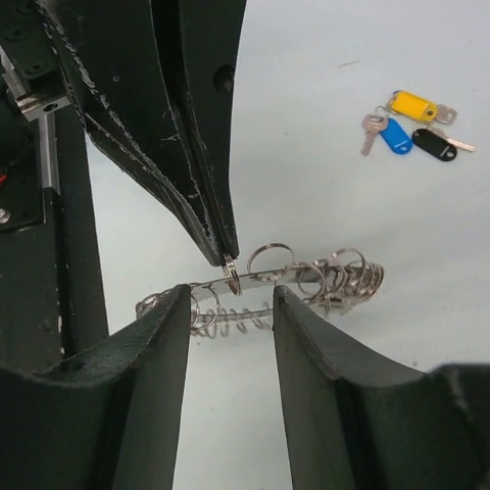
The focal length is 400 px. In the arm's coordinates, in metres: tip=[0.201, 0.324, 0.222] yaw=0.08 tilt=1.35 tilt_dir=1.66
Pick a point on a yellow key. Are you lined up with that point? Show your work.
Yellow key: at (407, 104)
Spot straight below the gripper: (247, 376)
Error right in the picture: about 0.176 m
Error up in the picture: about 0.270 m
Picture right, in the arm's axes = (cos(yaw), sin(yaw)) = (cos(0.08), sin(0.08)) = (0.997, 0.080)
Picture up, in the arm's axes = (-sin(yaw), cos(yaw)) = (-0.080, 0.997)
Move = error right * picture right + error up * picture up = 0.176 * (0.997, 0.080) + 0.270 * (-0.080, 0.997) = (0.154, 0.283) m
New position = tip + move = (0.201, 0.324) + (0.154, 0.283) = (0.355, 0.607) m
Length of the move = sqrt(0.154^2 + 0.283^2) = 0.322 m
Lined up (within 0.02 m)? 0.322 >= 0.02, so no
